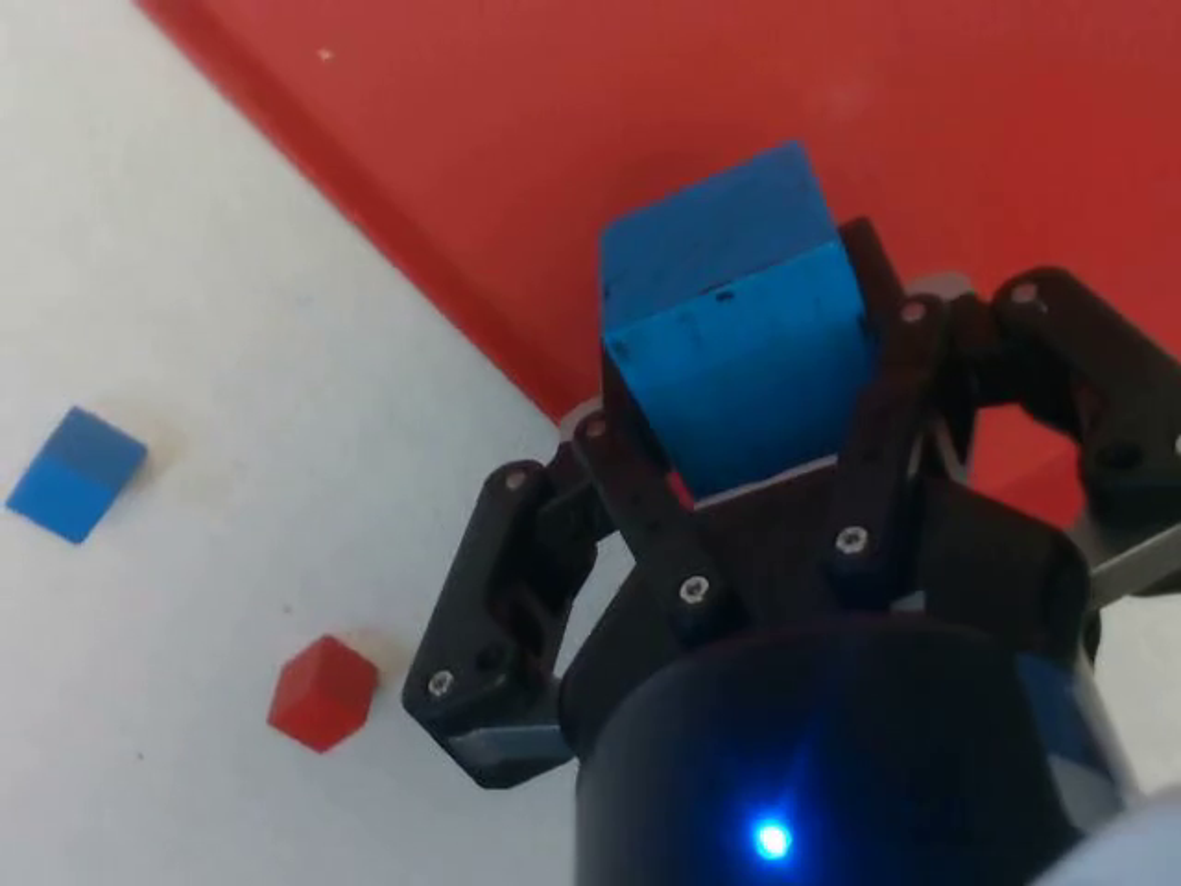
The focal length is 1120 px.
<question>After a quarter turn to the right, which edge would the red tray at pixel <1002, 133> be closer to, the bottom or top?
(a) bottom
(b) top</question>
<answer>a</answer>
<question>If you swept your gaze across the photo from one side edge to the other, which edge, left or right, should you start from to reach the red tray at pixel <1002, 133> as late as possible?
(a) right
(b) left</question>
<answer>b</answer>
